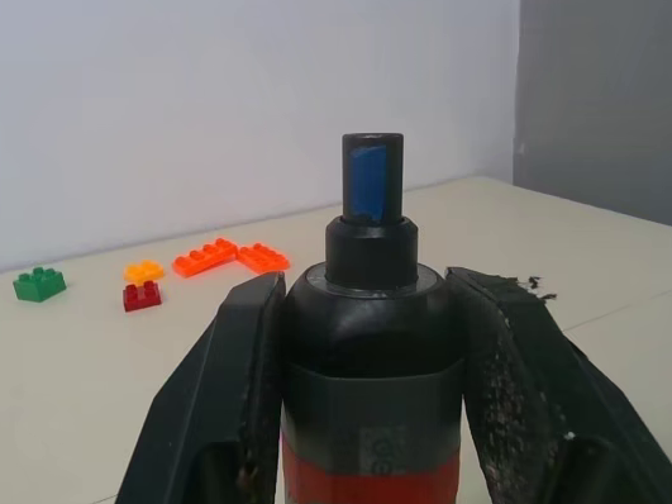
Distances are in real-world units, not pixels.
the spot at pixel (372, 443) / the spot at pixel (233, 210) distance: 58.1 cm
the spot at pixel (530, 55) depth from viewpoint: 72.5 cm
measured depth of the spot at pixel (452, 163): 76.1 cm
the spot at pixel (93, 294) vs the spot at pixel (360, 294) nearer camera: the spot at pixel (360, 294)
the spot at pixel (513, 317) distance to camera: 7.2 cm
distance from camera to the spot at pixel (372, 443): 8.2 cm
the spot at pixel (360, 294) to the spot at pixel (513, 317) dist: 2.5 cm
the spot at pixel (233, 210) camera distance: 64.0 cm
